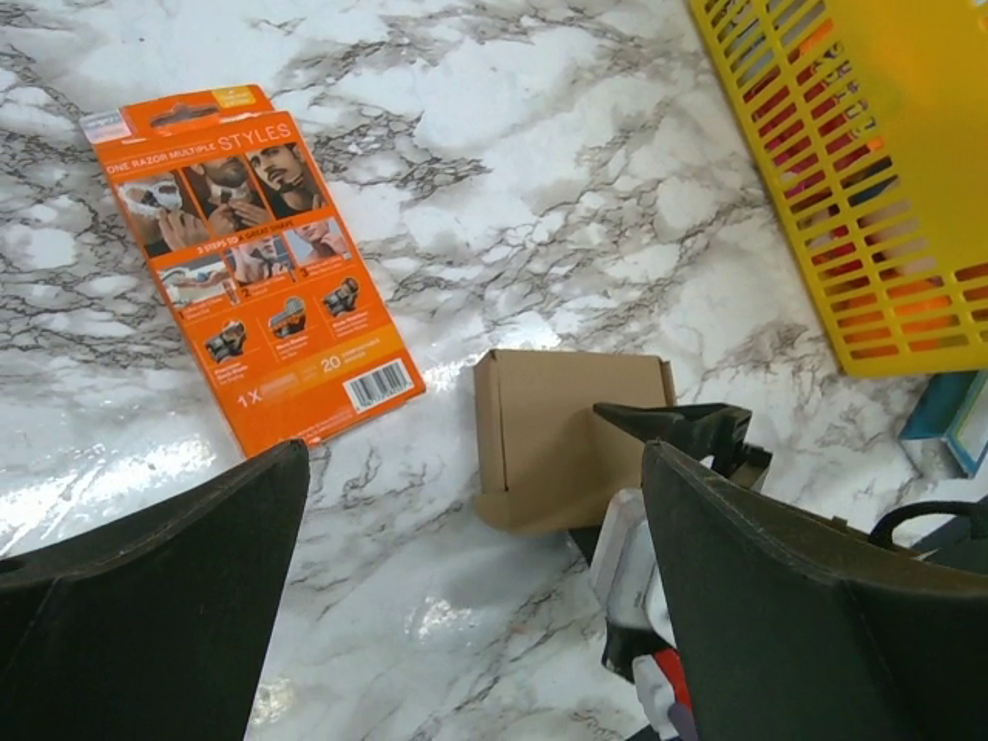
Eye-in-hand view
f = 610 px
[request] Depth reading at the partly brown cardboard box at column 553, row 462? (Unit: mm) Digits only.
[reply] 355
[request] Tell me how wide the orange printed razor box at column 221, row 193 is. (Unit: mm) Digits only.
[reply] 99
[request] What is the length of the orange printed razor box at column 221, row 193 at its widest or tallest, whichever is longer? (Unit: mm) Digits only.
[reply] 199
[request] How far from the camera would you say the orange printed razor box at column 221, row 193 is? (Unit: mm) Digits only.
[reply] 309
